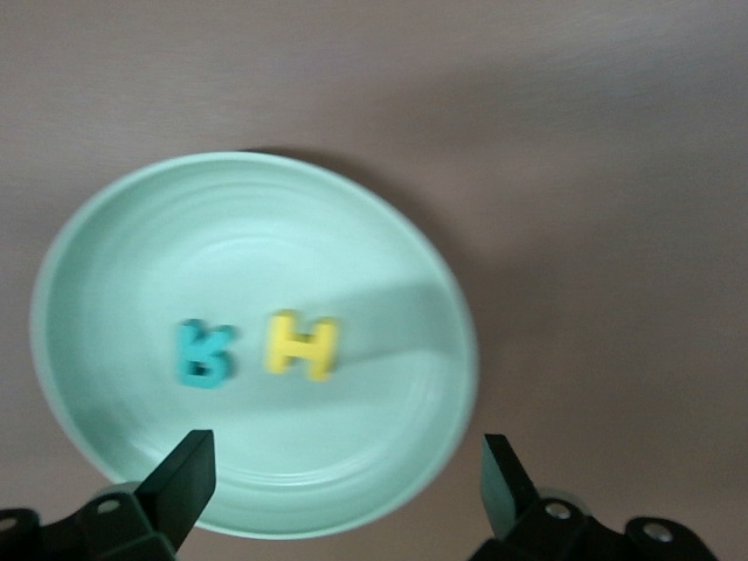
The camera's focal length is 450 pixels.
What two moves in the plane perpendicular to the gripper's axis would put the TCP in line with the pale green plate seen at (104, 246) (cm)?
In the gripper's frame, pointing the fingers straight at the pale green plate seen at (104, 246) calls for a shift of 11.3 centimetres left and 7.6 centimetres up.
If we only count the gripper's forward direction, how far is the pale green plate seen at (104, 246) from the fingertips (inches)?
That'd be 1.8 inches.
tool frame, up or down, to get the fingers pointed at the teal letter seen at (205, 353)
For pointing at the teal letter seen at (205, 353), the required vertical shift in the gripper frame is up.
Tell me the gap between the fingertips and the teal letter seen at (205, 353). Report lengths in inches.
It's 3.9 inches.
